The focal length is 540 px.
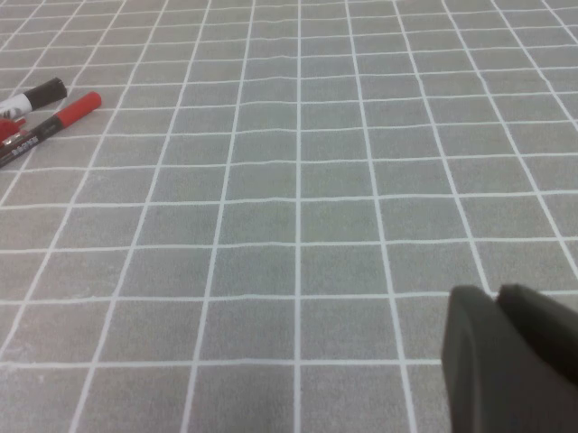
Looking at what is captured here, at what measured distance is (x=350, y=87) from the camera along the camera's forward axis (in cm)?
44.2

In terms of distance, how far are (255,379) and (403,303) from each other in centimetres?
8.4

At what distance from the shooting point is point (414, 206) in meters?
0.332

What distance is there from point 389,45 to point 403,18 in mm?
61

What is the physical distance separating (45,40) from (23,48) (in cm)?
2.4

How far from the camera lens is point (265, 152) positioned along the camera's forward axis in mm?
383

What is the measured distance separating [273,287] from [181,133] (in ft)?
0.555

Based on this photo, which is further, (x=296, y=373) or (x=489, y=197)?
(x=489, y=197)

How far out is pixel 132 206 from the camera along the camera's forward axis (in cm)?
34.7

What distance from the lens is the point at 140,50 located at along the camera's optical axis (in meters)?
0.515

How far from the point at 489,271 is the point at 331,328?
0.302ft

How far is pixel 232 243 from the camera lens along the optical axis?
317mm

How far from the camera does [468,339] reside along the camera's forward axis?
0.298 feet

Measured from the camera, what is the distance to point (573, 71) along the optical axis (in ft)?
1.440

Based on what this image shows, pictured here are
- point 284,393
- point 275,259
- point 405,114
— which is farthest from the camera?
point 405,114

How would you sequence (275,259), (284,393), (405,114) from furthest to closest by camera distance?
(405,114)
(275,259)
(284,393)

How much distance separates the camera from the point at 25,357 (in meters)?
0.267

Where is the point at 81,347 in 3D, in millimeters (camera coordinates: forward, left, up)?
(269, 98, -61)

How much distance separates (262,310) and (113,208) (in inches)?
5.10

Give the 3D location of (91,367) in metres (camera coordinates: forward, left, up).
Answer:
(0.261, 0.090, -0.069)

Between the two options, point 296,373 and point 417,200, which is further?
point 417,200

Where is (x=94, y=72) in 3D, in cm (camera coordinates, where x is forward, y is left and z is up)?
(48.5, 16.5, 13.3)

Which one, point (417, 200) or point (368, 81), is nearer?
point (417, 200)
